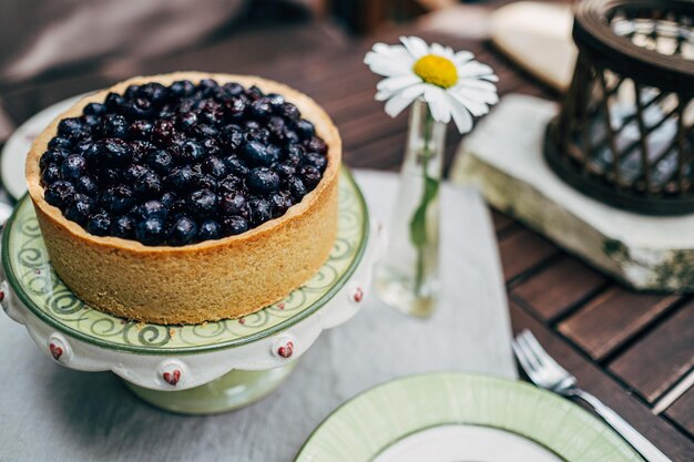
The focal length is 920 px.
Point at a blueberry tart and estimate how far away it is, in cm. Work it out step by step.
Pixel: (186, 196)
Edge pixels: (36, 209), (337, 181)
Apparent size = √((337 - 36)² + (209 - 181)²) = 302 px
Real size ≈ 18.9 cm
Depth = focal length · real size / apparent size = 920 · 18.9 / 302 = 57.6 cm
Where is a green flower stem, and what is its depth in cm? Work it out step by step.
Pixel: (424, 204)
Edge pixels: (417, 293), (428, 106)
Apparent size = √((428 - 417)² + (293 - 106)²) = 187 px
Real size ≈ 14.0 cm
Depth = focal length · real size / apparent size = 920 · 14.0 / 187 = 68.9 cm
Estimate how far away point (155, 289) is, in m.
0.558
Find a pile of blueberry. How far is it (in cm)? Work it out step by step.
Pixel: (182, 163)
Edge pixels: (42, 174), (326, 150)
Apparent size = √((326 - 42)² + (174 - 150)²) = 285 px
Real size ≈ 17.9 cm
Depth = focal length · real size / apparent size = 920 · 17.9 / 285 = 57.8 cm
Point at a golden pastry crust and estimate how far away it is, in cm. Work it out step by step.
Pixel: (200, 263)
Edge pixels: (51, 263), (335, 218)
Apparent size = √((335 - 51)² + (263 - 218)²) = 288 px
Real size ≈ 17.7 cm
Depth = focal length · real size / apparent size = 920 · 17.7 / 288 = 56.5 cm
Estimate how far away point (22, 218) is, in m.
0.621
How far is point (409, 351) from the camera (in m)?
0.682
